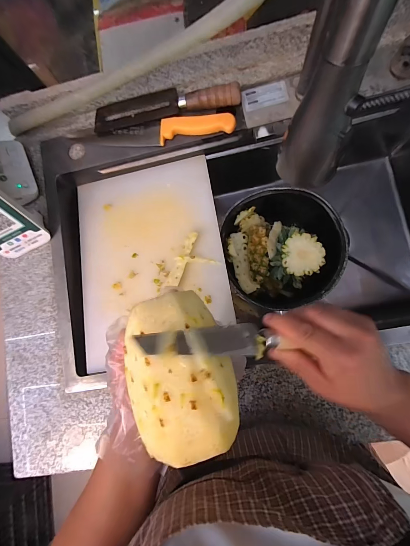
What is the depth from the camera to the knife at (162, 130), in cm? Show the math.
Opposite edges: (89, 141), (233, 114)
Physical size across the line of sight ≈ 26.3 cm
Size in the image = √((233 − 89)² + (141 − 114)²) = 147 px
Focal length ≈ 270 px
Depth = focal length × physical size / size in the image = 270 × 26.3 / 147 = 48.3 cm
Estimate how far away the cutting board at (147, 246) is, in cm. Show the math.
Opposite edges: (192, 156), (224, 324)
Physical size across the line of sight ≈ 32.3 cm
Size in the image = √((224 − 192)² + (324 − 156)²) = 171 px
Depth = focal length × physical size / size in the image = 270 × 32.3 / 171 = 51.0 cm
